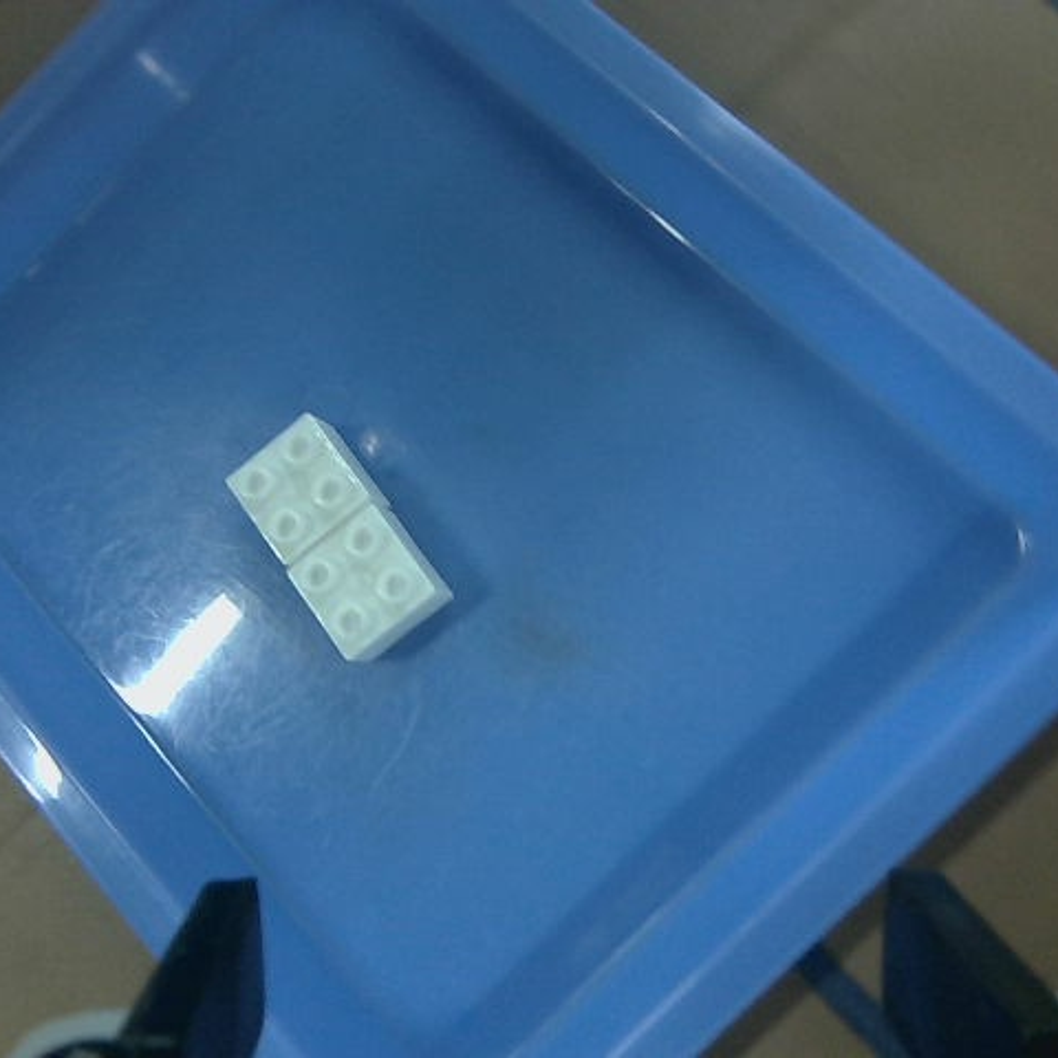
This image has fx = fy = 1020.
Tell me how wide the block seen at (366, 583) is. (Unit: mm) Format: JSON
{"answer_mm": 34}
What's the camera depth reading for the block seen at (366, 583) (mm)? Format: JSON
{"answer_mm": 283}
